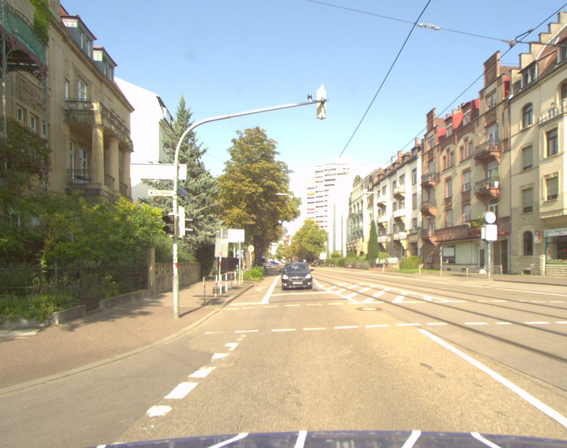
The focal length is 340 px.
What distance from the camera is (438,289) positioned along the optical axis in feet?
55.9

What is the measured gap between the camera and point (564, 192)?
21916 mm

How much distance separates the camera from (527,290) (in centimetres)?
1796

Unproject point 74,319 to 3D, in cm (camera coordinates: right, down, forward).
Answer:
(-515, 239, 843)

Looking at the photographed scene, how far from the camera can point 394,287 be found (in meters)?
18.5

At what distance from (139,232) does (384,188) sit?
52.9m

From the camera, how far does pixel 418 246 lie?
45.0 metres

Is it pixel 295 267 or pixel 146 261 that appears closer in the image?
pixel 146 261

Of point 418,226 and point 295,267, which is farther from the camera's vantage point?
point 418,226

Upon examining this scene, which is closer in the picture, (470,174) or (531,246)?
(531,246)

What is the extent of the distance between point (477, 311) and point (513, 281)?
622 inches

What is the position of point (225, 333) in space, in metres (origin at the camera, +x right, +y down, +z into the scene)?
(-1.33, 2.57, 7.70)

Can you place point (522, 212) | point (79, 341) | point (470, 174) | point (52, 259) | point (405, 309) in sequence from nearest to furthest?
point (79, 341)
point (405, 309)
point (52, 259)
point (522, 212)
point (470, 174)

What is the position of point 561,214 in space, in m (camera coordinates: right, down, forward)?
(19.05, -0.59, 22.06)

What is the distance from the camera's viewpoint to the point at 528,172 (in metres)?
26.7

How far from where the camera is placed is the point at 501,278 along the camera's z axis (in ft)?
79.0

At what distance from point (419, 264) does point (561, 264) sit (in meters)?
21.0

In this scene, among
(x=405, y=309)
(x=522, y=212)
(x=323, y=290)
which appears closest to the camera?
(x=405, y=309)

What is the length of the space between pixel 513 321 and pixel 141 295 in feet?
40.5

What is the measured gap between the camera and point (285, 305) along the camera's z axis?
11973mm

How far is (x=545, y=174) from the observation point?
77.7 feet

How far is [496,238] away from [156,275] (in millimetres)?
29141

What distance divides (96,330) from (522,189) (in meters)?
31.4
